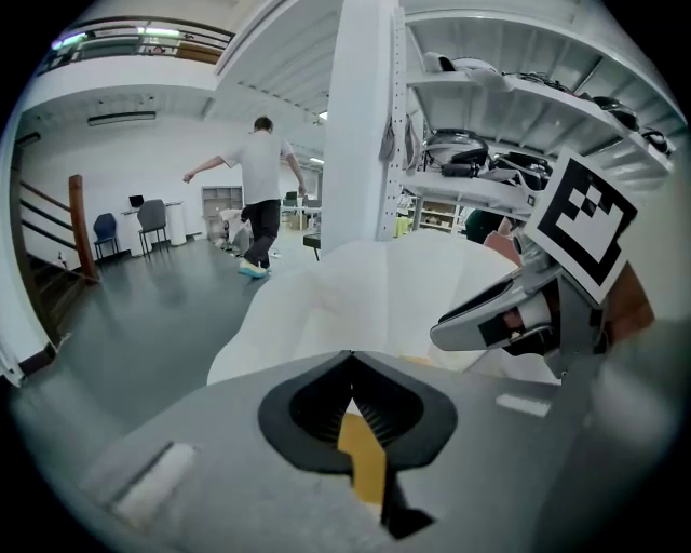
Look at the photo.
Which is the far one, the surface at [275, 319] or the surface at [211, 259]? the surface at [211, 259]
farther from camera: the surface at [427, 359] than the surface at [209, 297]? no
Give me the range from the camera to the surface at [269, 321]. approximately 0.344 metres
